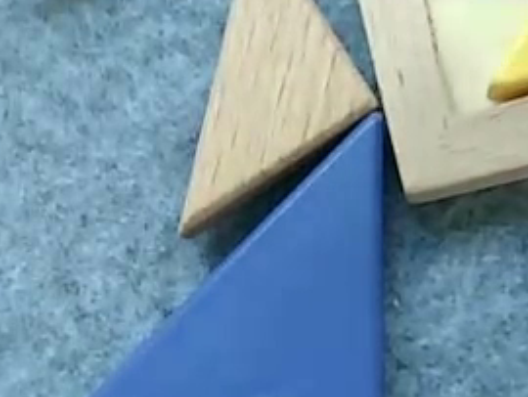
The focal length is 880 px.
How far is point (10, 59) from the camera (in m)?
0.14
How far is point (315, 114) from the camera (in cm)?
12.4
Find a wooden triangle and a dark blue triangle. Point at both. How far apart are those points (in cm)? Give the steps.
Wooden triangle: pixel (274, 73), depth ≈ 12.5 cm
Dark blue triangle: pixel (274, 327), depth ≈ 12.2 cm
Offset in the image plane ≈ 3.6 cm
Depth offset = 12.5 − 12.2 = 0.3 cm
Distance = √(offset in the image plane² + depth offset²) = √(3.6² + 0.3²) = 3.6 cm
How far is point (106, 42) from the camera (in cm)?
13.8
